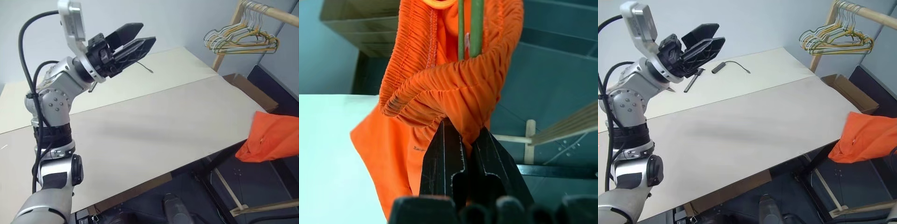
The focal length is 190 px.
### Estimate depth: the surface at (463, 166). (in cm) Leave out the unit.
6.1

### The surface at (463, 20) and the bright orange shorts @ (439, 84): which one is nearer to the camera?
bright orange shorts @ (439, 84)

### Does the surface at (324, 138) sit beyond the 71 centimeters mark from the camera? Yes or no?
No.

### Which is further off, the surface at (531, 133) or the surface at (410, 206)?
surface at (531, 133)

### Which sits closer to the camera, the surface at (555, 157) or the surface at (437, 89), in this frame?
surface at (437, 89)

### Compute the norm of the vector from the bright orange shorts @ (439, 84) to the surface at (437, 89). (in cm) Leave out the unit.
0.3

